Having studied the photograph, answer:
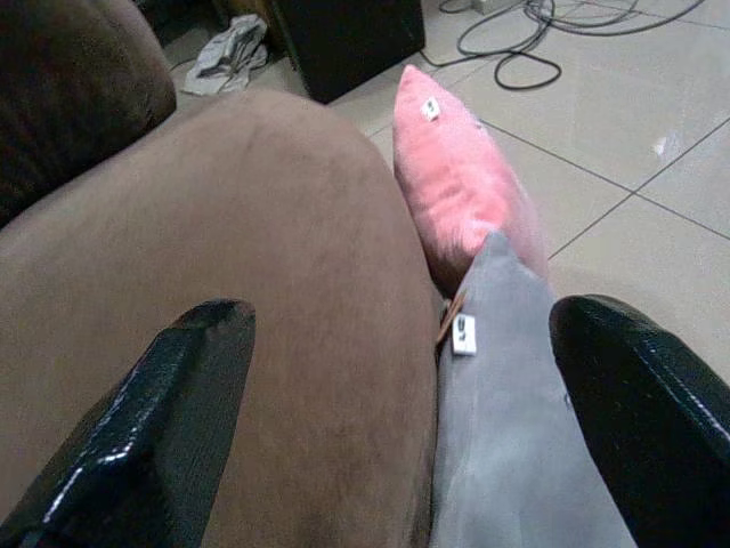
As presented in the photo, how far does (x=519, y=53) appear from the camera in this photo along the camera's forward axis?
3.812 feet

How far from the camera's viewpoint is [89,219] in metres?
0.466

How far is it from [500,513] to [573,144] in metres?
0.843

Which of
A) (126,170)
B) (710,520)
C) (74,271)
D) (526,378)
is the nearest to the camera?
(710,520)

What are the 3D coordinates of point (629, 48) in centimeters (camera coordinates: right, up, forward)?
(59.7, 51.4, 106.1)

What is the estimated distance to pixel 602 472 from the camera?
0.084m

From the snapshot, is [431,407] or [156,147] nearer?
[431,407]

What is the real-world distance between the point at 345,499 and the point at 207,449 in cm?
19.4

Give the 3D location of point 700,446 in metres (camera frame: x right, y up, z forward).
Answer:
(0.044, -0.023, 0.061)

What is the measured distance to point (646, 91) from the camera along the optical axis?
0.954 metres

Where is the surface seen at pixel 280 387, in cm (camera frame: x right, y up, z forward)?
(-5.1, -6.7, 27.5)

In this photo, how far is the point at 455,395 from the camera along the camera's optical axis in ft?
0.964

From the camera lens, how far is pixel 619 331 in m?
0.080

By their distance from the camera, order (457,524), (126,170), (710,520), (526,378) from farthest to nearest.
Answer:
(126,170) → (526,378) → (457,524) → (710,520)

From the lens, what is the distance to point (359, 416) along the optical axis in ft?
0.885

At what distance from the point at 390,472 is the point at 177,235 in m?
0.254

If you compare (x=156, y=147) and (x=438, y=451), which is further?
(x=156, y=147)

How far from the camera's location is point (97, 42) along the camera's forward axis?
53.8 cm

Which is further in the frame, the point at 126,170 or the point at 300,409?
the point at 126,170

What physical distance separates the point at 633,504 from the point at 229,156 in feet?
1.456

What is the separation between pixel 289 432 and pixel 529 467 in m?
0.132

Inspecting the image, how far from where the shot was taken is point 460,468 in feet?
0.862

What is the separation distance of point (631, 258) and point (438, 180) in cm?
45.9
